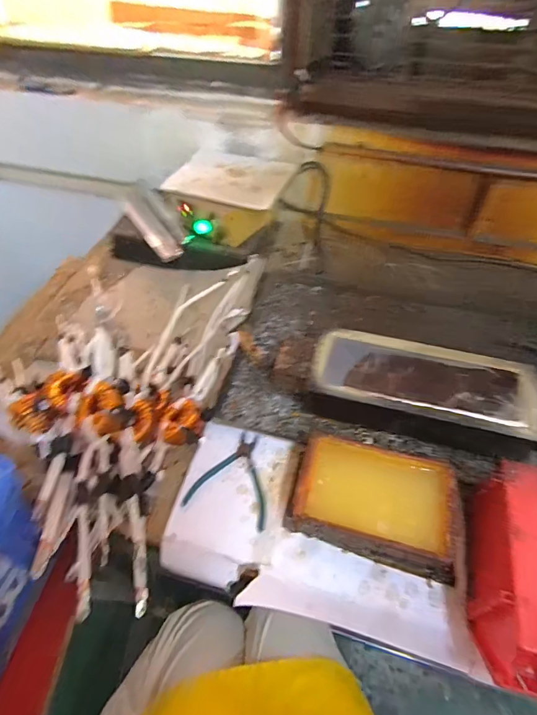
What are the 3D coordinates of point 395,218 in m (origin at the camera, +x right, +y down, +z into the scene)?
(0.315, -0.346, 1.031)

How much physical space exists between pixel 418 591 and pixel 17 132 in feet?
4.952

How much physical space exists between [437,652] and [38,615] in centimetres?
53.0

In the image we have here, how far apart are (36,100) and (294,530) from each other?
1.238 metres

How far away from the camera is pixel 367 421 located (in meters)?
0.685

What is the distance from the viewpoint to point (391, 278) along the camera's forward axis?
0.949 metres

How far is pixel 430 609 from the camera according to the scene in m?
0.521

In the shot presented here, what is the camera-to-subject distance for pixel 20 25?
976 millimetres

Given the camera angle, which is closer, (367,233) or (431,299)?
(431,299)

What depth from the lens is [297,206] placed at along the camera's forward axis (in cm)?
102.5

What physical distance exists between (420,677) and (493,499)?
0.930 meters

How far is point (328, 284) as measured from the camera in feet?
3.041

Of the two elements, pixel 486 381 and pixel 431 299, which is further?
pixel 431 299

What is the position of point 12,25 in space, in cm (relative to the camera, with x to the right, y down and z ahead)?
(-60.6, -78.8, 98.2)

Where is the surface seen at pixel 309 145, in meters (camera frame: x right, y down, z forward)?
(0.093, -0.478, 0.937)

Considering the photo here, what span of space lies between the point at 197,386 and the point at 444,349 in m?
0.442

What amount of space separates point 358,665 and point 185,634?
74.1 cm

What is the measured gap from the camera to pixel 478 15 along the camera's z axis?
0.775 metres

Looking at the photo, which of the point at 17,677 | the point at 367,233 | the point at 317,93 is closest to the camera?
the point at 17,677

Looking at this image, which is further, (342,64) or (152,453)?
(342,64)

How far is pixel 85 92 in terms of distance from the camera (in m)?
1.067

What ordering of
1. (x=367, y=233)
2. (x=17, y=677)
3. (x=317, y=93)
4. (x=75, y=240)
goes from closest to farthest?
(x=17, y=677) < (x=317, y=93) < (x=367, y=233) < (x=75, y=240)

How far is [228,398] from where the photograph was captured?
72.2cm
